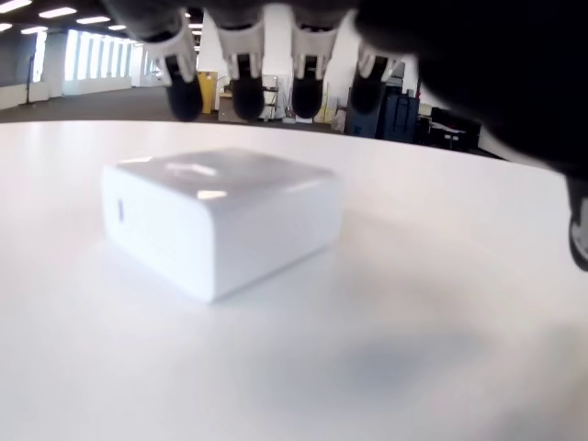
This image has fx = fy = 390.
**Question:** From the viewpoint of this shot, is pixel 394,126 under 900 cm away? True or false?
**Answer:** True

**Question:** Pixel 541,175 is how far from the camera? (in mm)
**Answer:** ~422 mm

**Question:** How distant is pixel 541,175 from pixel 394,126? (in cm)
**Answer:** ~436.6 cm

